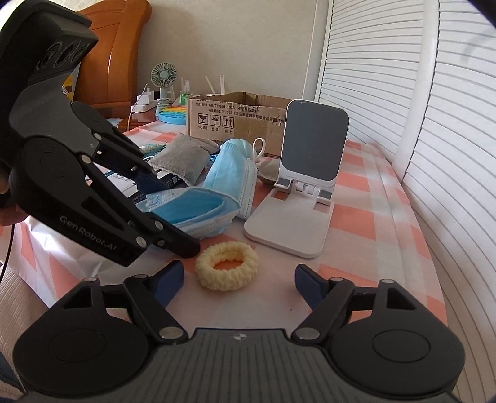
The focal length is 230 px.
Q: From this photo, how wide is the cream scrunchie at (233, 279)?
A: 4.4 centimeters, roughly.
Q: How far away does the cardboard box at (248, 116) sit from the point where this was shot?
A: 34.3 centimeters or so.
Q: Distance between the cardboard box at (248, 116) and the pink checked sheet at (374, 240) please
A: About 25.7 centimeters.
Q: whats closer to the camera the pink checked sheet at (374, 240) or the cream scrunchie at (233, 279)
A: The cream scrunchie, it seems.
